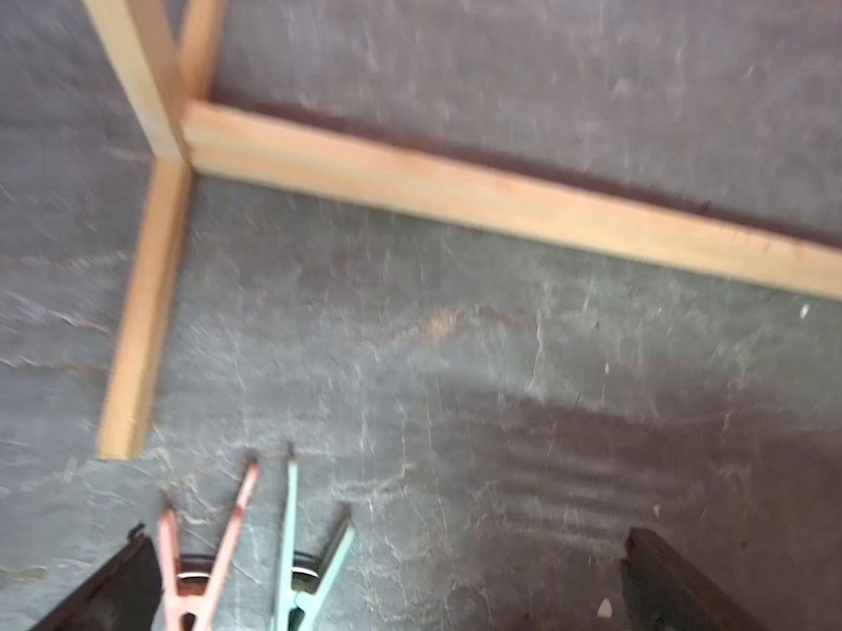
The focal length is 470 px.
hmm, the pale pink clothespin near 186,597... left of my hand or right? left
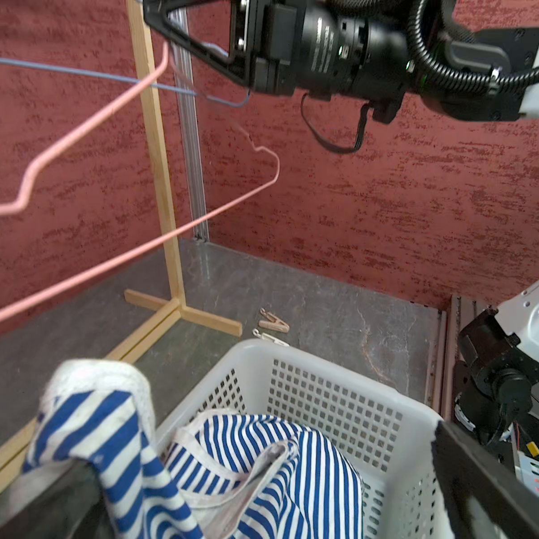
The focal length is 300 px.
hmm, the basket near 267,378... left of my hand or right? left
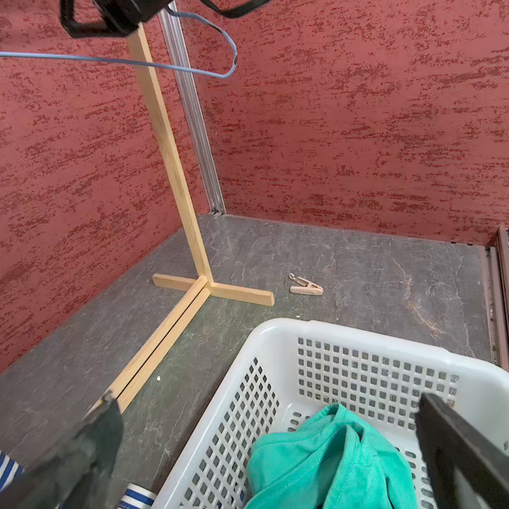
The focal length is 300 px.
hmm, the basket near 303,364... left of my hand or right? right
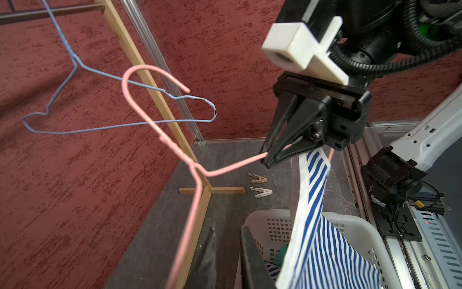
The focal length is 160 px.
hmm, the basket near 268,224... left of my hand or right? right
